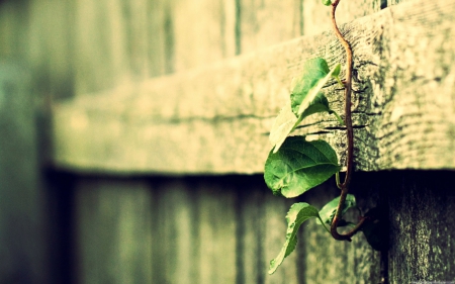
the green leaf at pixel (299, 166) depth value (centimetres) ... 46
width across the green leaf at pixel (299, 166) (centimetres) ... 4
